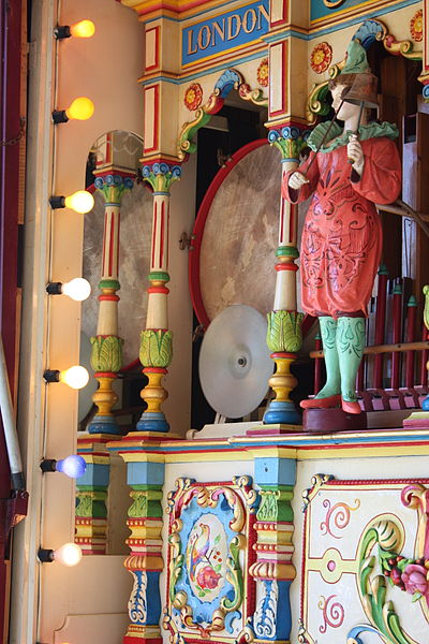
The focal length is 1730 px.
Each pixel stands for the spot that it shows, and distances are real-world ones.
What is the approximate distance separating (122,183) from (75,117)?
130cm

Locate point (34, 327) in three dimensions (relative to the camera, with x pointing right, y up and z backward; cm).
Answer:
(-70, -2, -676)

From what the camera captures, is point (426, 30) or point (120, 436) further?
point (120, 436)

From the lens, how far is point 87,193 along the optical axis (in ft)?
21.8

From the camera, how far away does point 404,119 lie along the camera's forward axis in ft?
22.7

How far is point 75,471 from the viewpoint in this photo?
6385 millimetres

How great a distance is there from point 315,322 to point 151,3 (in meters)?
1.63

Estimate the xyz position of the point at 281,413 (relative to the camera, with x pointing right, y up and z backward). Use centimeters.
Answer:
(26, -35, -664)

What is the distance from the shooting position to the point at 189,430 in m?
7.32

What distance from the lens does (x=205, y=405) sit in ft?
26.4

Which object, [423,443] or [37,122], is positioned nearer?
[423,443]

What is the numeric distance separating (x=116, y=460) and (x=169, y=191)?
1217 mm

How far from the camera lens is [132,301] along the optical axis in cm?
812

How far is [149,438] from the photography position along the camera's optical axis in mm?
7228

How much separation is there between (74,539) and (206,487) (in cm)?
61

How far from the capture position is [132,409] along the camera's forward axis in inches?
317

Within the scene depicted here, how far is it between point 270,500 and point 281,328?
2.22 ft

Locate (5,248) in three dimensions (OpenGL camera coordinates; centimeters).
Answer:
(-80, 28, -663)

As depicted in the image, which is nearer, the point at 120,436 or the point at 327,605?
the point at 327,605

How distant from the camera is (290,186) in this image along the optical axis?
645cm

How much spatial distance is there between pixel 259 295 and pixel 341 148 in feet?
4.02
